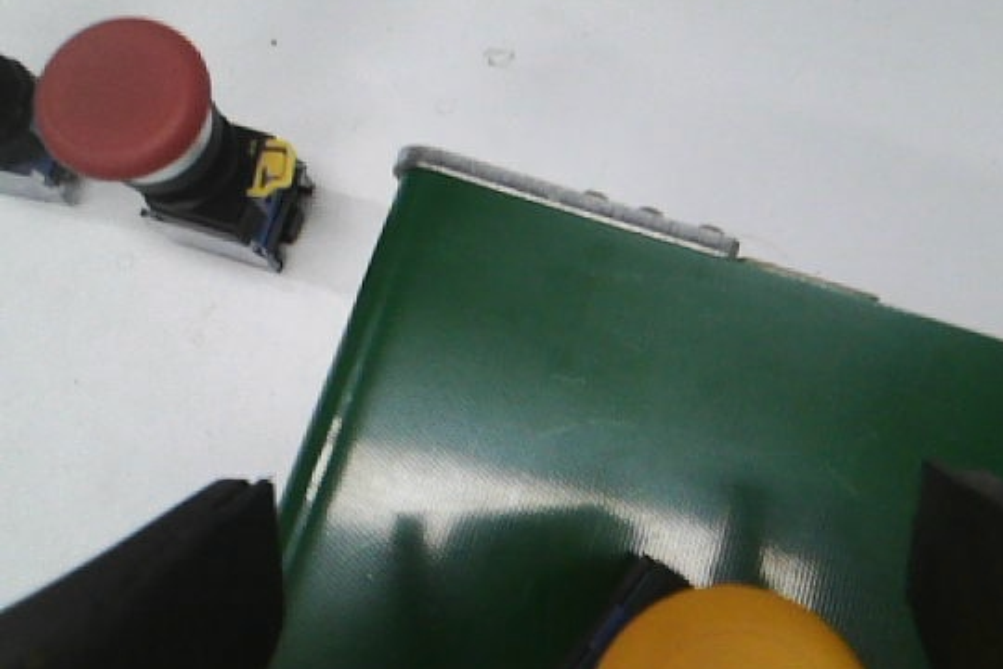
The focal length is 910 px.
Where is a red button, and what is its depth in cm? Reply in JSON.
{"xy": [121, 104], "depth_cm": 20.1}
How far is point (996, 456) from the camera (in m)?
0.195
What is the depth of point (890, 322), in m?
0.200
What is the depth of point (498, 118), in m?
0.285
